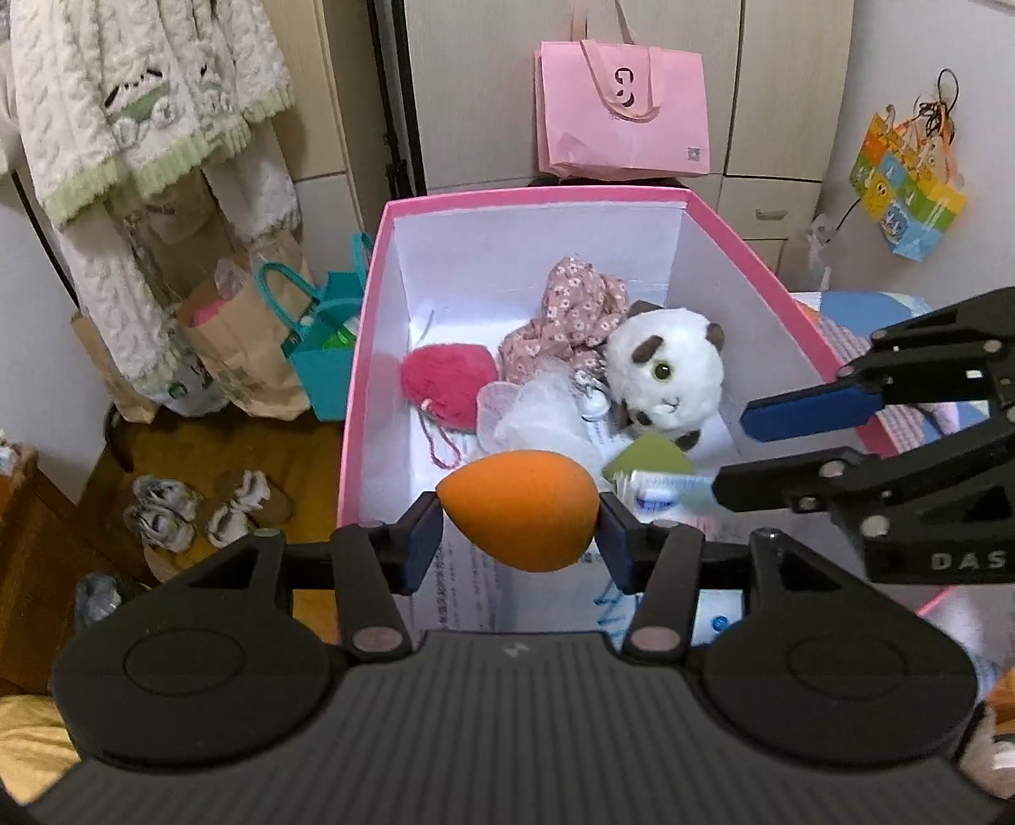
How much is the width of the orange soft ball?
4.8 cm
